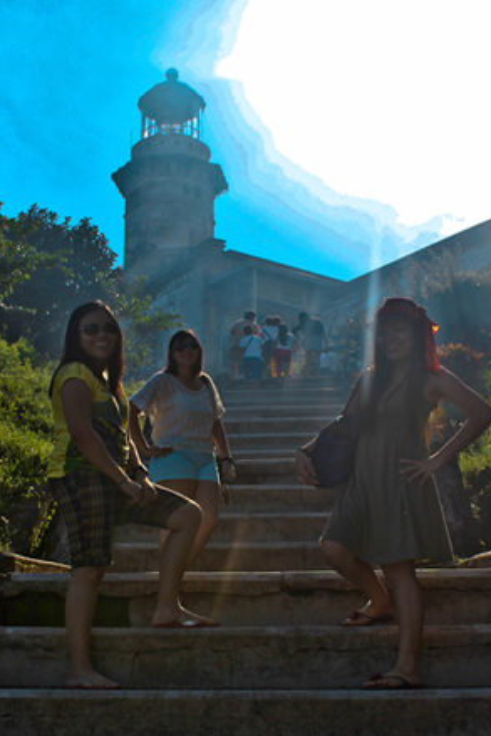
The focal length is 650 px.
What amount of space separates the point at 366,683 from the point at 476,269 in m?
18.9

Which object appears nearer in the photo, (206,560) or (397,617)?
(397,617)

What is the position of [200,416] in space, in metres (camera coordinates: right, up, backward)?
(-0.26, -0.28, -3.73)

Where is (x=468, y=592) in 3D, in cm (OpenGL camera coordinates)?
(109, -110, -313)

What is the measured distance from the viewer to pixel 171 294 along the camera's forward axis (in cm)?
2895

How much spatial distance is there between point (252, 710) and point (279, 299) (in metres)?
23.4

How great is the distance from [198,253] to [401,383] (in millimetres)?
24302

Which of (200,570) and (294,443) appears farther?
(294,443)

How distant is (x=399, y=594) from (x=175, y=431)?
5.08ft

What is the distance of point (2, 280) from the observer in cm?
1485

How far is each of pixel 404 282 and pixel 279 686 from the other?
20038 millimetres

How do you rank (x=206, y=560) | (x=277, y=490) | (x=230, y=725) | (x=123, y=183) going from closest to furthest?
(x=230, y=725), (x=206, y=560), (x=277, y=490), (x=123, y=183)

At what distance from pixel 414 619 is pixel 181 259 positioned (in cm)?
2633

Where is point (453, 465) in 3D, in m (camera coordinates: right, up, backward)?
(1.67, -0.78, -5.22)

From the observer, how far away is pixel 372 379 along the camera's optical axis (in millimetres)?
3082

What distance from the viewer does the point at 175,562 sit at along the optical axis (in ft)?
9.65

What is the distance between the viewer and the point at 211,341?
26111 millimetres

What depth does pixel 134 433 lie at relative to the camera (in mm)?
3714

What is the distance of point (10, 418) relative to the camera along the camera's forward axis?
726cm

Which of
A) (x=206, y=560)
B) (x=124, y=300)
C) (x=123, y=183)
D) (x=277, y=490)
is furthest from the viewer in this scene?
(x=123, y=183)

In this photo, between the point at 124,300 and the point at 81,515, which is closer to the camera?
the point at 81,515

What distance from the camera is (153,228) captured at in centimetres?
3642

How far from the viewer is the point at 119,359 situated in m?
3.14
